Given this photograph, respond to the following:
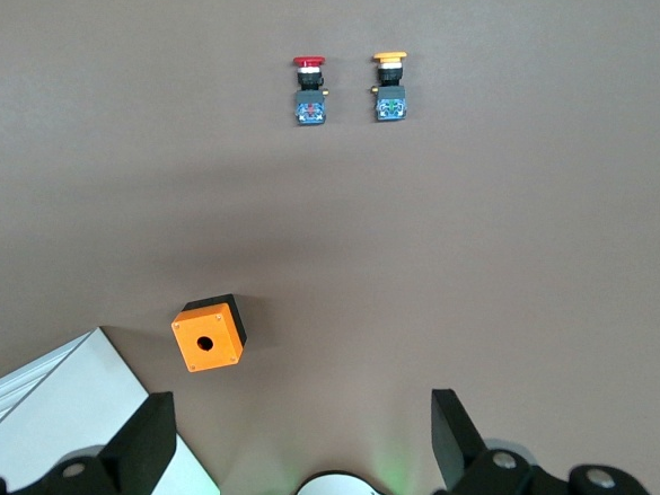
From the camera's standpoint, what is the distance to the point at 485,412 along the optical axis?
2.246ft

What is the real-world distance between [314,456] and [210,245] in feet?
1.279

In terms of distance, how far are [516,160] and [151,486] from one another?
0.553 metres

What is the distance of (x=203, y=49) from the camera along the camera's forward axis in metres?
0.527

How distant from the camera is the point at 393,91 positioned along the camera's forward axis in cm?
51.2

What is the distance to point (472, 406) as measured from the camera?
2.237ft

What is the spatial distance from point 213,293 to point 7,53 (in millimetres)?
397

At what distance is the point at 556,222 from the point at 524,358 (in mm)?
211

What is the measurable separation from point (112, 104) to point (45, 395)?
362mm

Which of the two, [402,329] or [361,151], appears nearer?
[361,151]

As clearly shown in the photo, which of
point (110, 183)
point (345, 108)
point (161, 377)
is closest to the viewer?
point (345, 108)

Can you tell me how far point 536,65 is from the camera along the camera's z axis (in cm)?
52.3

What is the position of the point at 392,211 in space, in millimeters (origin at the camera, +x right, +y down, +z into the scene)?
(83, -49, 586)

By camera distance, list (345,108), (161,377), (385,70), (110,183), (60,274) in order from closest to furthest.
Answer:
1. (385,70)
2. (345,108)
3. (110,183)
4. (60,274)
5. (161,377)

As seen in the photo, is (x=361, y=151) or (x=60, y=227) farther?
(x=60, y=227)

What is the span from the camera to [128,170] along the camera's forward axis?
22.72 inches

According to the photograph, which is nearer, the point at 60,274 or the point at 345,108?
the point at 345,108

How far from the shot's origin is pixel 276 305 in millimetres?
633

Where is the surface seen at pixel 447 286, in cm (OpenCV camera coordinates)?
(16.6, 5.6, 61.9)

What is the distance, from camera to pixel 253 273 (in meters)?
0.619

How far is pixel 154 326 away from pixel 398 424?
1.338 feet

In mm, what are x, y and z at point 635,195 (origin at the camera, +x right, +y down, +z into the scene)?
(405, -69, 570)

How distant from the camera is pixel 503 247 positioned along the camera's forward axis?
598 millimetres
